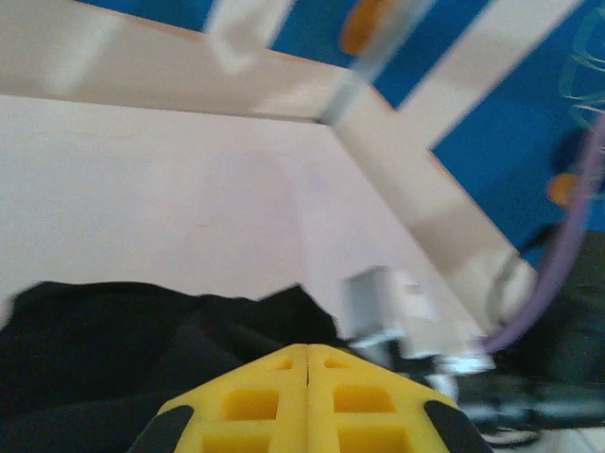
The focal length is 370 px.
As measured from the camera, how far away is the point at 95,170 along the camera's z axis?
0.45 m

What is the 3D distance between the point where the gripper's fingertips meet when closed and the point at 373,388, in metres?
0.03

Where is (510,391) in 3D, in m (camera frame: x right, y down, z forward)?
(0.120, 0.095, 0.212)

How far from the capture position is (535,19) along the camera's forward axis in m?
0.62

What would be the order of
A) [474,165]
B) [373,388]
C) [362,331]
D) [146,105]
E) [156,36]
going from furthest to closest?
1. [474,165]
2. [146,105]
3. [156,36]
4. [362,331]
5. [373,388]

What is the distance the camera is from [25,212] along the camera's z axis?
14.71 inches

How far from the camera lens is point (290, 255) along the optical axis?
54.5 cm

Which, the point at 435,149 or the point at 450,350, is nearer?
the point at 450,350

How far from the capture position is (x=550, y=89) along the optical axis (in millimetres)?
621

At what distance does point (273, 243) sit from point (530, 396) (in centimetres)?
38.2

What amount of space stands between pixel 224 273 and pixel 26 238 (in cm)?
20.6

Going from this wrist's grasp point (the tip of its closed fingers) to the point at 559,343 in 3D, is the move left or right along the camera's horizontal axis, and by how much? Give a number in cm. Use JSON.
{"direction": "right", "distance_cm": 12.6}

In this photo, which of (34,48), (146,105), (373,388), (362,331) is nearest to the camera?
(373,388)

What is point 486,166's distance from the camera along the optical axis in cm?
70.5

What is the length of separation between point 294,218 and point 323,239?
0.193 feet

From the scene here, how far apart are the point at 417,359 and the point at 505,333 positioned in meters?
0.06

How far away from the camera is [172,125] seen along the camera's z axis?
582mm

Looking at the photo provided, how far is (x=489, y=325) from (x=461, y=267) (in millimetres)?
126

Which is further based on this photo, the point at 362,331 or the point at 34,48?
the point at 34,48

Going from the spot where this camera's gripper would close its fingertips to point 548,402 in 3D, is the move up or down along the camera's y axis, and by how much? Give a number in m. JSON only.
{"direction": "down", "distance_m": 0.065}

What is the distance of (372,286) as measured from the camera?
0.19m

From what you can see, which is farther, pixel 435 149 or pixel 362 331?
pixel 435 149

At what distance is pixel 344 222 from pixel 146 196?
0.34 meters

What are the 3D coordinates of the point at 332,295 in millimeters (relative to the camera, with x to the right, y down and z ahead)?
(42, 101, 538)

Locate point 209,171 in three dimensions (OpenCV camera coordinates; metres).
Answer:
(-0.142, -0.083, 0.563)

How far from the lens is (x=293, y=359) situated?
8.2 cm

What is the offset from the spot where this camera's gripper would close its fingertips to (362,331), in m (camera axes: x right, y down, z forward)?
(0.027, 0.016, 0.085)
